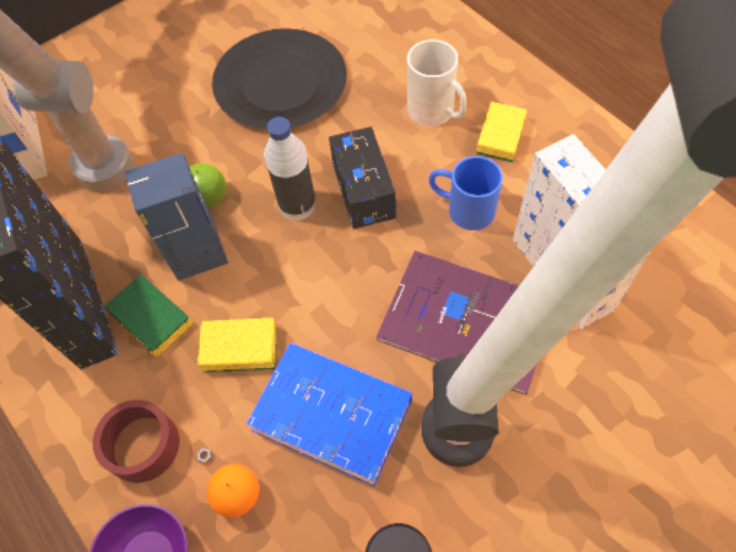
[INFO] measured distance the sponge at pixel (502, 132) to the bowl at pixel (135, 549): 31.1 inches
[INFO] sensor-to-book at pixel (331, 413) distance: 35.6 inches
[INFO] which nearer the bottle at pixel (289, 171) vs the point at (229, 60): The bottle at pixel (289, 171)
[INFO] the bowl at pixel (135, 549) distance from lens: 34.1 inches
